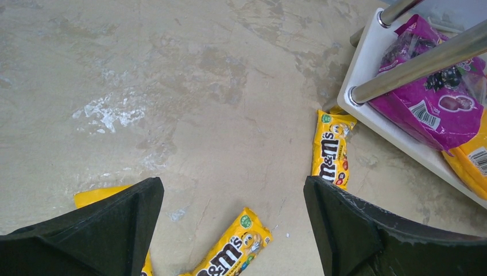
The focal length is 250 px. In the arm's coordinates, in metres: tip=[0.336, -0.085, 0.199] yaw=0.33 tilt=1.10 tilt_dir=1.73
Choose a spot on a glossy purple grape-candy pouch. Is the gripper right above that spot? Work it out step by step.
Glossy purple grape-candy pouch: at (433, 106)
Going straight down, the gripper lands at: (194, 191)
Error right in the image ~ 0.299 m
Error up in the image ~ 0.114 m
Image right, in the arm's axes = (cos(yaw), sin(yaw)) = (cos(0.33), sin(0.33)) = (0.946, 0.324)
Image up, in the arm's axes = (-sin(yaw), cos(yaw)) = (-0.324, 0.946)
Move = error right * image right + error up * image up = 0.299 * (0.946, 0.324) + 0.114 * (-0.324, 0.946) = (0.246, 0.205) m
Target = tip + move = (0.336, -0.085) + (0.246, 0.205) = (0.582, 0.120) m
Length of the move = sqrt(0.246**2 + 0.205**2) = 0.320 m
Lined up (within 0.02 m)? 0.320 >= 0.02, so no
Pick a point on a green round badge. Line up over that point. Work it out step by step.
Green round badge: at (246, 221)
Going straight down, the gripper lands at: (194, 191)
Error right in the image ~ 0.062 m
Error up in the image ~ -0.036 m
Image right, in the arm's axes = (cos(yaw), sin(yaw)) = (cos(0.33), sin(0.33)) = (0.946, 0.324)
Image up, in the arm's axes = (-sin(yaw), cos(yaw)) = (-0.324, 0.946)
Move = error right * image right + error up * image up = 0.062 * (0.946, 0.324) + (-0.036) * (-0.324, 0.946) = (0.070, -0.014) m
Target = tip + move = (0.336, -0.085) + (0.070, -0.014) = (0.406, -0.099) m
Length of the move = sqrt(0.070**2 + (-0.014)**2) = 0.071 m
Lined up already (within 0.02 m)? 0.071 >= 0.02, so no
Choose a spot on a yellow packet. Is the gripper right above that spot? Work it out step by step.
Yellow packet: at (246, 238)
Going straight down, the gripper lands at: (194, 191)
Error right in the image ~ 0.062 m
Error up in the image ~ -0.056 m
Image right, in the arm's axes = (cos(yaw), sin(yaw)) = (cos(0.33), sin(0.33)) = (0.946, 0.324)
Image up, in the arm's axes = (-sin(yaw), cos(yaw)) = (-0.324, 0.946)
Move = error right * image right + error up * image up = 0.062 * (0.946, 0.324) + (-0.056) * (-0.324, 0.946) = (0.077, -0.033) m
Target = tip + move = (0.336, -0.085) + (0.077, -0.033) = (0.413, -0.118) m
Length of the move = sqrt(0.077**2 + (-0.033)**2) = 0.084 m
Lined up (within 0.02 m)? 0.084 >= 0.02, so no
